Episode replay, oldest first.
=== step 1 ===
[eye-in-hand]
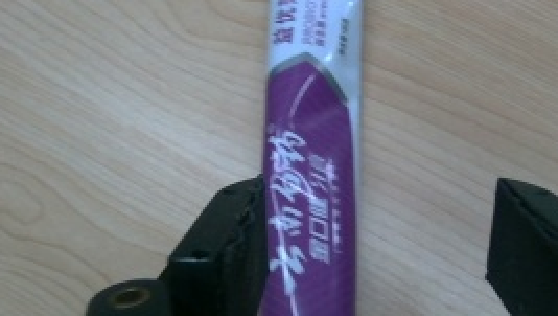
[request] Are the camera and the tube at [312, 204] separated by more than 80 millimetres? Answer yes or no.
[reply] Yes
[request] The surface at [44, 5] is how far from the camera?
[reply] Approximately 219 millimetres
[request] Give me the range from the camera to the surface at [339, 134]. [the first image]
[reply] Approximately 159 millimetres
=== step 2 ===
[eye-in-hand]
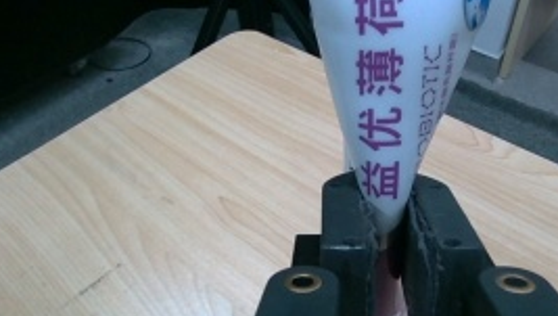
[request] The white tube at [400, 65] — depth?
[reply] Approximately 68 millimetres
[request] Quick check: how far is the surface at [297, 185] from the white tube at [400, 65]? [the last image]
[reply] Approximately 277 millimetres
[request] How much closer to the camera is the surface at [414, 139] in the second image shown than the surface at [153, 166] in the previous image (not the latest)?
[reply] 105 millimetres
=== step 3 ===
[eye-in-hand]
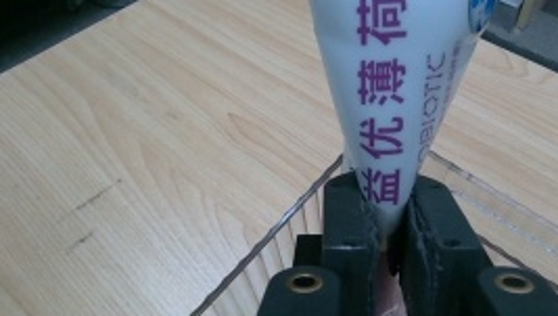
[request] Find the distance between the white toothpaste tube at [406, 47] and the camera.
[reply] Approximately 65 millimetres
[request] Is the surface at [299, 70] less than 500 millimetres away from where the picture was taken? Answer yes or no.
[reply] Yes
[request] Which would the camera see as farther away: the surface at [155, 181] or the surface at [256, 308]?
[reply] The surface at [155, 181]
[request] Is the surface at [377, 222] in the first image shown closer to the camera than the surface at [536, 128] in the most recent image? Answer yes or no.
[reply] Yes
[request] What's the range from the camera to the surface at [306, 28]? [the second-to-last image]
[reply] Approximately 1374 millimetres
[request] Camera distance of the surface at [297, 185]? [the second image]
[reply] Approximately 343 millimetres
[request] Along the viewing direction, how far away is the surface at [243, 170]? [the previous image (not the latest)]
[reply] Approximately 360 millimetres
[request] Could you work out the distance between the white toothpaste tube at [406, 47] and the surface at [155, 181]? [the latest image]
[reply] Approximately 242 millimetres
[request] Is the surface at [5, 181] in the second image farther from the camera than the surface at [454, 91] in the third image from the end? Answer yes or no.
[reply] Yes
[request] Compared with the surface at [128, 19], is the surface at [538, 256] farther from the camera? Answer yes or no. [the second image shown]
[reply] No
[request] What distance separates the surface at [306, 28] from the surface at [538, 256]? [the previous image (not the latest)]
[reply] Approximately 1189 millimetres
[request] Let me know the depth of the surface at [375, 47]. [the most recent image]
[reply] Approximately 67 millimetres
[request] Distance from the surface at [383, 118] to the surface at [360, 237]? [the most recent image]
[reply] Approximately 21 millimetres
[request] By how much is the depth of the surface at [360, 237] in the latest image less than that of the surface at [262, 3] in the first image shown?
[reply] 131 millimetres
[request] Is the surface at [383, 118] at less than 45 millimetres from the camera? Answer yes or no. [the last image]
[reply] No
